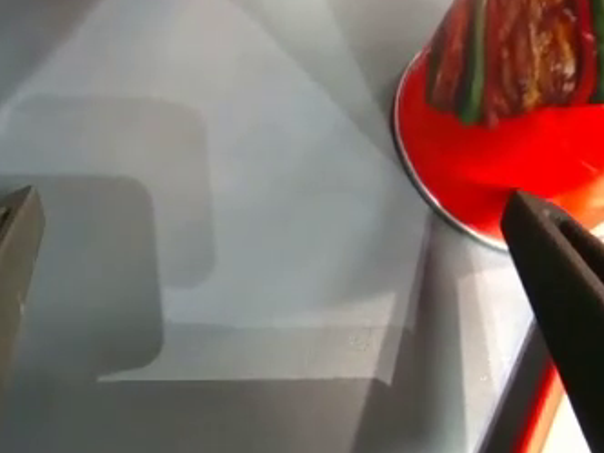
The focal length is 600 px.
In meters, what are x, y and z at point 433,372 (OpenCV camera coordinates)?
(0.031, 0.035, 0.144)

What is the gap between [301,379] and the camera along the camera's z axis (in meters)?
0.138

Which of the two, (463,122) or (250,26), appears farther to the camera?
(250,26)

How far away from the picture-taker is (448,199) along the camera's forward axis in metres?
0.155

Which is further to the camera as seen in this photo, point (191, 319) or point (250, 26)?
point (250, 26)

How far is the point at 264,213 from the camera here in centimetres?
15.2

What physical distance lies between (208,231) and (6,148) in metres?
0.057

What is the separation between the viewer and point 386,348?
0.144 metres

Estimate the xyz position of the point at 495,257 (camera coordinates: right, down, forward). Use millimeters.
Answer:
(49, 8, 158)

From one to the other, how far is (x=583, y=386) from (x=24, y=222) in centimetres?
10.5

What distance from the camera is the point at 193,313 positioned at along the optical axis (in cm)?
13.9

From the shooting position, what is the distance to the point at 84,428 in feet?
0.412

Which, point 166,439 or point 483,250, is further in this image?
point 483,250

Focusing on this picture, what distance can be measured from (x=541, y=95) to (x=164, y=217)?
87mm

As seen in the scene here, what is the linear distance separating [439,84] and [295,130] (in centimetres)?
4.0

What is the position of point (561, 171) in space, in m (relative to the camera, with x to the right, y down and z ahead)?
(0.052, -0.011, 0.128)

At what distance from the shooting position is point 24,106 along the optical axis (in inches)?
5.96

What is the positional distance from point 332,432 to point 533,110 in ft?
0.261

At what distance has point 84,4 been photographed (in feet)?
0.545

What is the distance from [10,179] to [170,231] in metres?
0.043

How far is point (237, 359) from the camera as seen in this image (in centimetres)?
13.7
